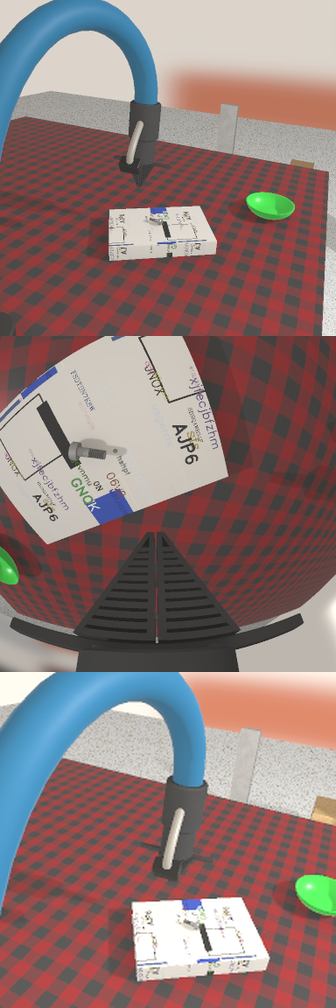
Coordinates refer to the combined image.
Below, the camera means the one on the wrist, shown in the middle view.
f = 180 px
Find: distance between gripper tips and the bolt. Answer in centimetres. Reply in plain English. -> About 8.8 centimetres.
